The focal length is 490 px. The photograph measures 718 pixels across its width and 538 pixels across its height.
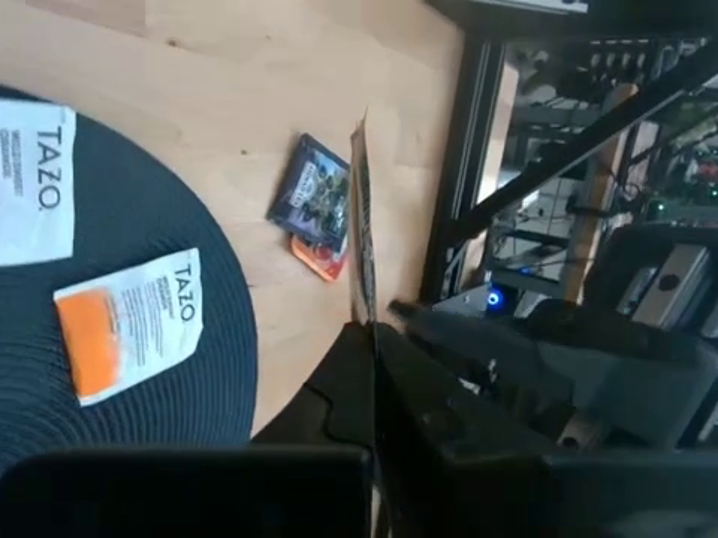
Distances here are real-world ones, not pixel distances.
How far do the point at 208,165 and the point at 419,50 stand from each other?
257 millimetres

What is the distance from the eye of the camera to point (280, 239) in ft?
1.119

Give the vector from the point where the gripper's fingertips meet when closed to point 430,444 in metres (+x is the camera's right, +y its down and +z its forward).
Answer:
(0.009, 0.004, -0.049)

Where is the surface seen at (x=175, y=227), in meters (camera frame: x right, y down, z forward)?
(-0.101, -0.023, 0.258)

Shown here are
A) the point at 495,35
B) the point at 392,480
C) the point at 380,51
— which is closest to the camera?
the point at 392,480

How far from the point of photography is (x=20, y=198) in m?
0.186

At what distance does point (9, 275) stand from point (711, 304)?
25.8 centimetres

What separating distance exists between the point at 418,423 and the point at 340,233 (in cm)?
32.0

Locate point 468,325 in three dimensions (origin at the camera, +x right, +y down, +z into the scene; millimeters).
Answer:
(29, 15, 134)

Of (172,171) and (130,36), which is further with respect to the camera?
(172,171)

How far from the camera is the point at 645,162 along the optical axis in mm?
1730

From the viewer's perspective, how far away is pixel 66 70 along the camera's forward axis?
0.636 ft

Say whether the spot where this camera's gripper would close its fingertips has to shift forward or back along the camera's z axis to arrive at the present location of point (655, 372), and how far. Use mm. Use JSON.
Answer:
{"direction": "forward", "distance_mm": 25}

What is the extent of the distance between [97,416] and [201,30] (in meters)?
0.212

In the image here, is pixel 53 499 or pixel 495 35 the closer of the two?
pixel 53 499

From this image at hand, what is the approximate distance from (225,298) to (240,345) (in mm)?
43

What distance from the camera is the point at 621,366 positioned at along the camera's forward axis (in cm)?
13.7

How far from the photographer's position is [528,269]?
178.9 centimetres

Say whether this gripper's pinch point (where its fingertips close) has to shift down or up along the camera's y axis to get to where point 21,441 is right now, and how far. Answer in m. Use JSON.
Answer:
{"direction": "down", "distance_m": 0.065}

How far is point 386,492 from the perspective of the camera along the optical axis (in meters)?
0.081

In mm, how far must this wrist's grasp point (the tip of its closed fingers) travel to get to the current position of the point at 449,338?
34

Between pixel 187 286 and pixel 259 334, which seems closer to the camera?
pixel 187 286

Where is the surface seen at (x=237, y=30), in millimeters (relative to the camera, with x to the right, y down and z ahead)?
(-68, -134, 265)

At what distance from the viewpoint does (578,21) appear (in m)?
0.453

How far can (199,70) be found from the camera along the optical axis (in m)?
0.250

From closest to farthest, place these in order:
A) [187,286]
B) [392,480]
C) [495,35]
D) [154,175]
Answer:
1. [392,480]
2. [154,175]
3. [187,286]
4. [495,35]

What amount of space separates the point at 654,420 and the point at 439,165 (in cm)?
42.5
